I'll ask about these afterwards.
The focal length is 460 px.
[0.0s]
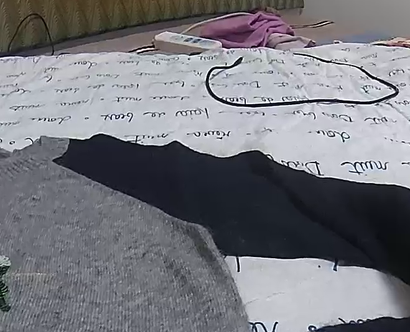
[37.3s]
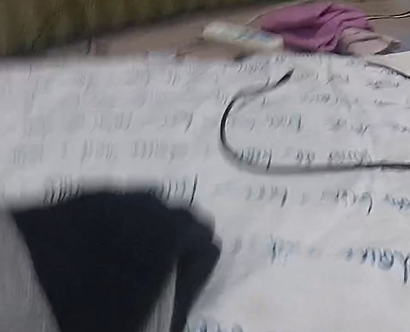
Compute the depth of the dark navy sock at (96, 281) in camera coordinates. The camera is 0.175 m from the dark navy sock at (96, 281).
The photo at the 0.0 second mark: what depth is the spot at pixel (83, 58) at Around 0.771 m.
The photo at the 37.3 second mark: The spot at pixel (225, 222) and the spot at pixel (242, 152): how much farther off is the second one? Close to 0.089 m.
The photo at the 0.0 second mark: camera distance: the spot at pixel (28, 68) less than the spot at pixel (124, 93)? no
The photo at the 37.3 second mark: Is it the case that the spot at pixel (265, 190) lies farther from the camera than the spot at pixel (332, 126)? no
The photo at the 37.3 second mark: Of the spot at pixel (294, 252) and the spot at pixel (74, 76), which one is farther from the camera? The spot at pixel (74, 76), it's more distant.
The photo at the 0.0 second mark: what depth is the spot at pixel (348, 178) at Its depth is about 0.381 m.
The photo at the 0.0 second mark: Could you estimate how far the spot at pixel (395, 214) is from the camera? Roughly 0.268 m from the viewpoint.
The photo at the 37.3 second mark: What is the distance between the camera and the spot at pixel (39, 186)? About 0.339 m.
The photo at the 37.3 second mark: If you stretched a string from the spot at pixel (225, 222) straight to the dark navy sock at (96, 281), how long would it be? Roughly 0.122 m.
